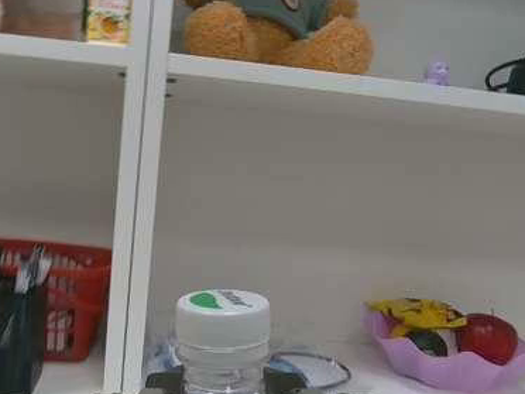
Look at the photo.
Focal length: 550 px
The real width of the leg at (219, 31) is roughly 67 mm.
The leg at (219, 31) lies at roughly 529 mm from the camera.
